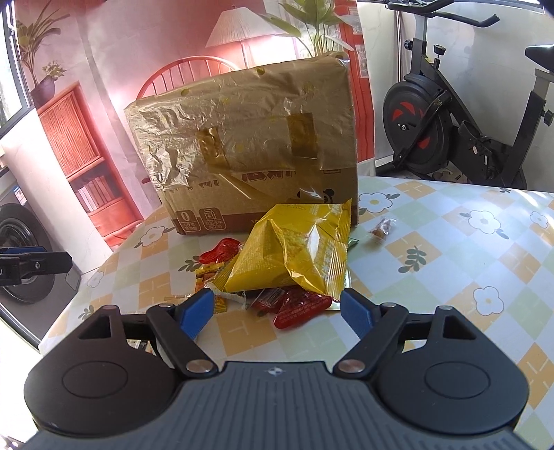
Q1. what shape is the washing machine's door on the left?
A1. round

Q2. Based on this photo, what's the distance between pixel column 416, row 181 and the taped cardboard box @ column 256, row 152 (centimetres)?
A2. 29.5 centimetres

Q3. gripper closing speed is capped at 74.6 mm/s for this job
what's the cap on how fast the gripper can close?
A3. 74.6 mm/s

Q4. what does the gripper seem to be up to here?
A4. probably picking up or sorting small packets

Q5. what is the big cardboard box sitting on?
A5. the table with the patterned cloth

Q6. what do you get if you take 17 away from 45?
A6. 28

